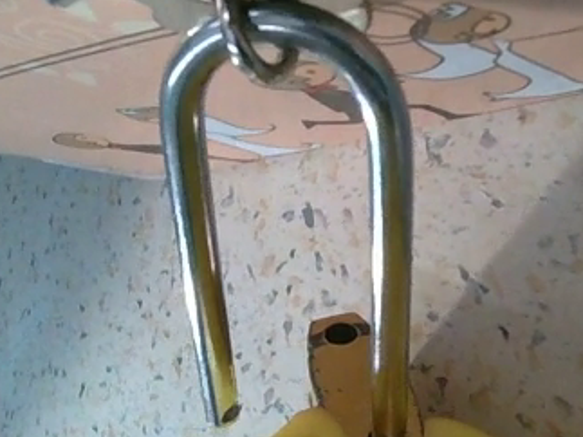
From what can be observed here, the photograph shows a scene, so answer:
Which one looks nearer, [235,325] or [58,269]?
[235,325]

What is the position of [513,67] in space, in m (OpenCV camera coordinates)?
(0.029, -0.019, 0.088)

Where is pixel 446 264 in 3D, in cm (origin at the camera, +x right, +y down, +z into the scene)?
(2.5, 0.7, 11.1)

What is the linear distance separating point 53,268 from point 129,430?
0.065m

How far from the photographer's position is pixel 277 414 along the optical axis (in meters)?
0.138

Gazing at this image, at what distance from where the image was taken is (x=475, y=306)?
10.6cm

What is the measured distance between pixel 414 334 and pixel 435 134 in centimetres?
3.3

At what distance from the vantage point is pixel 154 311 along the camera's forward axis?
17.6 centimetres

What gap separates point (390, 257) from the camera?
70mm

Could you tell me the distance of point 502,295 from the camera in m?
0.103

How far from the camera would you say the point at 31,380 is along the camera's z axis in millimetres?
224

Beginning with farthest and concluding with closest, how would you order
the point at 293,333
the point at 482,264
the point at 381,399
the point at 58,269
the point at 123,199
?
the point at 58,269 → the point at 123,199 → the point at 293,333 → the point at 482,264 → the point at 381,399

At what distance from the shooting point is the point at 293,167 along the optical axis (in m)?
0.143

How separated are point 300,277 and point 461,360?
4.0cm

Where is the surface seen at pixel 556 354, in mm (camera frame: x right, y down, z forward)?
(37, 19, 95)

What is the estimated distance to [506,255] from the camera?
0.103 m

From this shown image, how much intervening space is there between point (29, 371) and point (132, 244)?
6.7cm

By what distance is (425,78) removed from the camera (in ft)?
0.306

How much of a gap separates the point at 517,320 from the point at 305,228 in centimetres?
5.0

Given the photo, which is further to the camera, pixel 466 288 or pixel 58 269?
pixel 58 269

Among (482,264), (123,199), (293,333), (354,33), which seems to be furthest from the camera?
(123,199)

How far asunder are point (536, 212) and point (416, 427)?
36 mm

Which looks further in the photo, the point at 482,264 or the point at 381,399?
the point at 482,264
